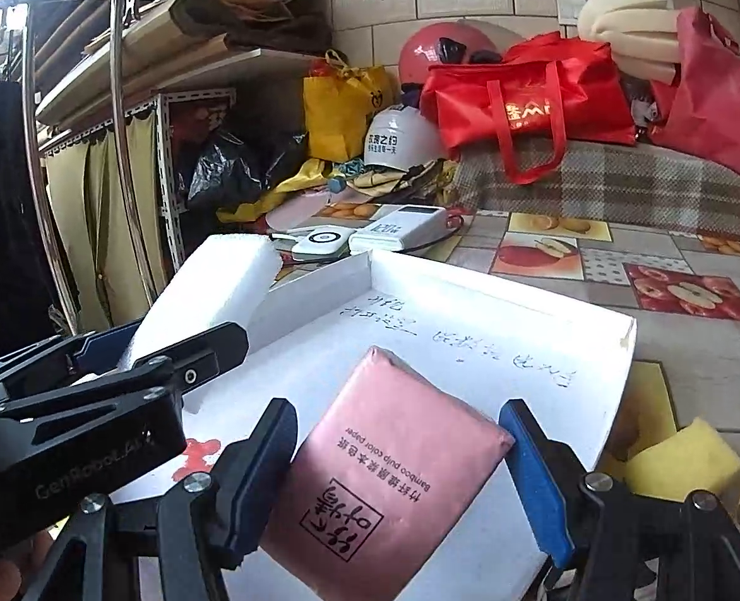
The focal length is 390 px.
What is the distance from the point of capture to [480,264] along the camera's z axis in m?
0.420

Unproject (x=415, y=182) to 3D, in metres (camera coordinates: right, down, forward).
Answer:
(0.095, -0.254, 0.808)

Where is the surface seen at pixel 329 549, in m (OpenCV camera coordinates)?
(-0.012, 0.064, 0.086)

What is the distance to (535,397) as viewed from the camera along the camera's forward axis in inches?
8.65

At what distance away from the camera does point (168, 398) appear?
9.1 cm

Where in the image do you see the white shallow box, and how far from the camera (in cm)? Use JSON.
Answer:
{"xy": [527, 312], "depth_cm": 26.6}

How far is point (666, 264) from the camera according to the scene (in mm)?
375

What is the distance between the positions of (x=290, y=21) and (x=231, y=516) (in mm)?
1129

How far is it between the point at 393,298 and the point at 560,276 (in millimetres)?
179

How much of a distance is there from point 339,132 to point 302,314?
672 millimetres

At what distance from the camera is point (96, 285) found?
1.249 metres

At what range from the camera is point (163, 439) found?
88 millimetres

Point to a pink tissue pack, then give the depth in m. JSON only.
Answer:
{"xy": [388, 483], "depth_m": 0.091}

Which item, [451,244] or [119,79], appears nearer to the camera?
[451,244]

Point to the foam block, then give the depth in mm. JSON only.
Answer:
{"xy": [205, 293], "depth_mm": 166}

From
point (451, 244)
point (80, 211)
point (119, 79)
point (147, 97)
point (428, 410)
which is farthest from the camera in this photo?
point (80, 211)

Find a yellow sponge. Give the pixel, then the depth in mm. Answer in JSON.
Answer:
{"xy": [685, 458], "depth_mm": 126}

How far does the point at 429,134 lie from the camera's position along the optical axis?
0.804 m

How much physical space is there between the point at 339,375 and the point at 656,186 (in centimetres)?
64.5

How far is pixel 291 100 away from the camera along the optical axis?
1.097 metres

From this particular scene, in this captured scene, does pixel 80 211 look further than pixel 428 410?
Yes
